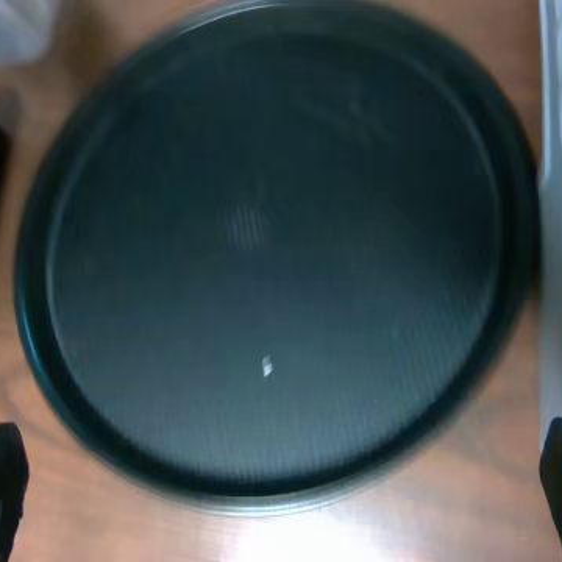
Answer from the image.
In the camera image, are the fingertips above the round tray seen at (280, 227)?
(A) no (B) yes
A
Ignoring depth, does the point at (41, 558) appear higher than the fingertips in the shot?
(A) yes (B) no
B
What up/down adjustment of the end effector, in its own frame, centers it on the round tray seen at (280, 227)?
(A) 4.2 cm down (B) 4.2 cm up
A
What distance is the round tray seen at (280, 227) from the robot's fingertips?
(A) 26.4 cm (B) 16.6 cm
A
